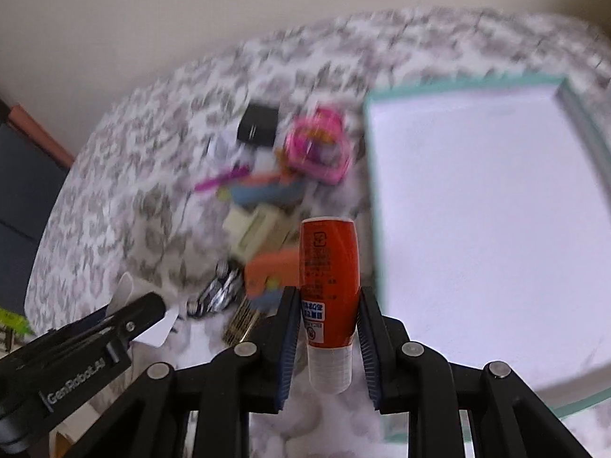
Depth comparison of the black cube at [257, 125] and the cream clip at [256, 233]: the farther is the black cube.
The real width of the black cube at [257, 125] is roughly four centimetres.
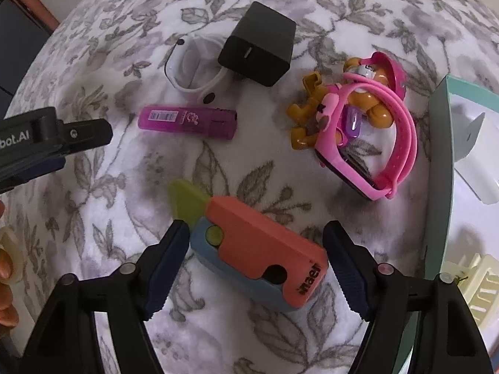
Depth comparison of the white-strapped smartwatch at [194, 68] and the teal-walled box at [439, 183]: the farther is the white-strapped smartwatch.
